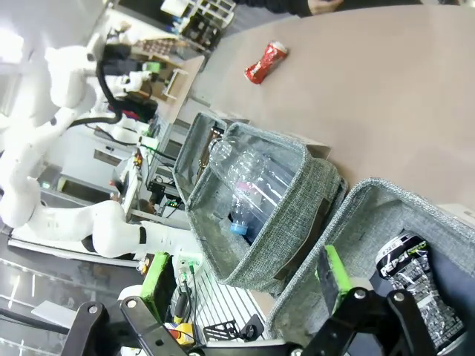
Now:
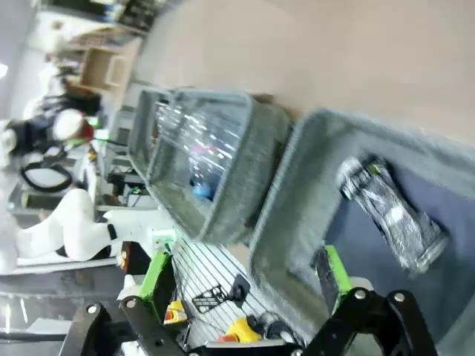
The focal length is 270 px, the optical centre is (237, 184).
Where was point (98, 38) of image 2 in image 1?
[162, 47]
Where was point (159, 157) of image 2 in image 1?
[204, 185]
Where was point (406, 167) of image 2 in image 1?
[445, 254]
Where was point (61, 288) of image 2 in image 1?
[77, 276]
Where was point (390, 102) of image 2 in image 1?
[442, 182]
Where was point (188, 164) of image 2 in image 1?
[230, 198]
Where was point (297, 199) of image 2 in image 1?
hidden
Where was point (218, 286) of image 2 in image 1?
[233, 322]
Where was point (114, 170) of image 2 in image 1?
[156, 179]
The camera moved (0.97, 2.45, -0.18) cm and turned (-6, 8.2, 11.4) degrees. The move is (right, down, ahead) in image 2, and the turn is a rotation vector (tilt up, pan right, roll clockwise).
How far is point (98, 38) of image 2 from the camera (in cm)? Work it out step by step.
In image 1: (162, 47)
Lens distortion: too large to triangulate
Estimated depth ≈ 365.7 cm
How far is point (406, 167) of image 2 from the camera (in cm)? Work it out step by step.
In image 1: (445, 254)
Lens distortion: too large to triangulate
Estimated depth ≈ 24.9 cm
